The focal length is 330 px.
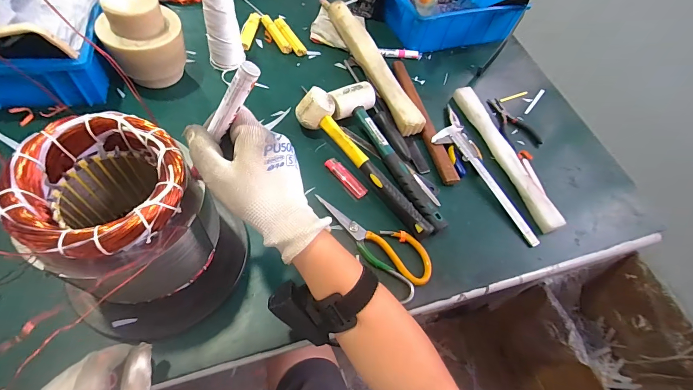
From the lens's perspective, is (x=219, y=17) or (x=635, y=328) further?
(x=635, y=328)

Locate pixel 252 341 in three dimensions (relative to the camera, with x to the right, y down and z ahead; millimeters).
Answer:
(-108, 169, 383)

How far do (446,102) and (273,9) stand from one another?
42.9 centimetres

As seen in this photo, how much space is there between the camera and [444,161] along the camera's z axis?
535mm

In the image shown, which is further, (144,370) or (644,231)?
(644,231)

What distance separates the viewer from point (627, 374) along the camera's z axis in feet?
3.406

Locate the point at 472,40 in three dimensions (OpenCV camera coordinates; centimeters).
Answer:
(27.7, -34.0, 73.1)

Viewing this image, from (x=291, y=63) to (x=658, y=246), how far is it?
3.353 ft

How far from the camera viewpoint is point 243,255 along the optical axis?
0.417m

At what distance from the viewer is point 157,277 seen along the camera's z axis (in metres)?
0.337

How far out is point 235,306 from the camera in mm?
401

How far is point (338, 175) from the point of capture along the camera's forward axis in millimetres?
508

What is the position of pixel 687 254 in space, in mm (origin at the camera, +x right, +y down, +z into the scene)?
(741, 128, 721)

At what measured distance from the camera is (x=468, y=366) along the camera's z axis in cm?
113.1

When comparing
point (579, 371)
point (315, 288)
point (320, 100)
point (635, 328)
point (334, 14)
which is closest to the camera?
point (315, 288)

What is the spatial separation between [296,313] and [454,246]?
0.255 meters

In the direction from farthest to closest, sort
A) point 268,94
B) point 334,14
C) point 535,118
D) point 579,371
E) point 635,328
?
point 635,328 > point 535,118 > point 579,371 > point 334,14 > point 268,94

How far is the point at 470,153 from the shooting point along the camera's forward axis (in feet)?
1.804

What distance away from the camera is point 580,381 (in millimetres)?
769

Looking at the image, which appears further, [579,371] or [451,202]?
[579,371]

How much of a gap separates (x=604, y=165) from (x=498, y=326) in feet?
1.844

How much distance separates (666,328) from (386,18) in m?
1.071

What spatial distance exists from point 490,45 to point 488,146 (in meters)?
0.316
